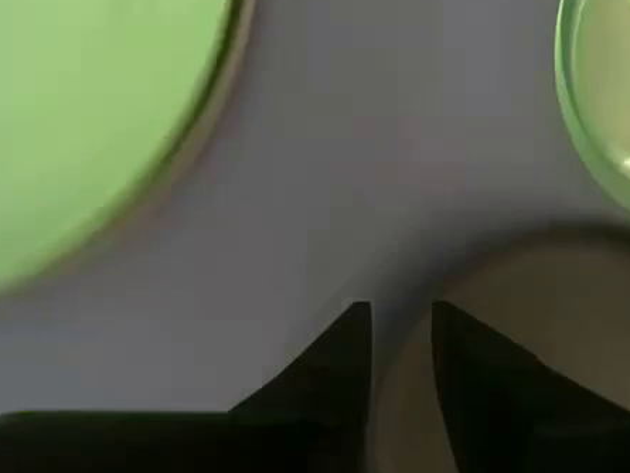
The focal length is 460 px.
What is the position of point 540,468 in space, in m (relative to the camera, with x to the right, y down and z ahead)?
(0.028, 0.028, 0.053)

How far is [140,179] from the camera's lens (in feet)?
0.57

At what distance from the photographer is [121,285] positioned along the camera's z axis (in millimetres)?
207

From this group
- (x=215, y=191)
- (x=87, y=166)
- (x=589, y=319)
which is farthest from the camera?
(x=589, y=319)

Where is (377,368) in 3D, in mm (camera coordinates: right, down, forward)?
(31, 66, 225)

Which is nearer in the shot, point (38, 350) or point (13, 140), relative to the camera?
point (13, 140)

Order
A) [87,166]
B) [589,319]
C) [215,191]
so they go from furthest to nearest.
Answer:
[589,319]
[215,191]
[87,166]

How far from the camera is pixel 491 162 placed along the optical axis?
0.22m

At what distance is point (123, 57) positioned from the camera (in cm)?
17.5

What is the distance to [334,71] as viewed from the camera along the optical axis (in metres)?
0.20

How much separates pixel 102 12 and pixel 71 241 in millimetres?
85

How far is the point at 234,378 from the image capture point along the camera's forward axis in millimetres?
221

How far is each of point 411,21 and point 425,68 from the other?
0.02 metres

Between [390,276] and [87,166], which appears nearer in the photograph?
[87,166]

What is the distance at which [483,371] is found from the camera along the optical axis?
2.74 inches

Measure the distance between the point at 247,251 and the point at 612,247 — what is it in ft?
0.63

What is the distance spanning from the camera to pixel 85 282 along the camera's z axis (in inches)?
8.06

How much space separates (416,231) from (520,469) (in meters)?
0.17

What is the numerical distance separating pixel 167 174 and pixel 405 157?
4.11 inches

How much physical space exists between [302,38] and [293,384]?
169 millimetres

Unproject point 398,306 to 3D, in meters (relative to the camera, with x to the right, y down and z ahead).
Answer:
(0.042, 0.035, 0.226)

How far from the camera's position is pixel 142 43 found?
174mm

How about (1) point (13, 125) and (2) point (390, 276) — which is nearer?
(1) point (13, 125)
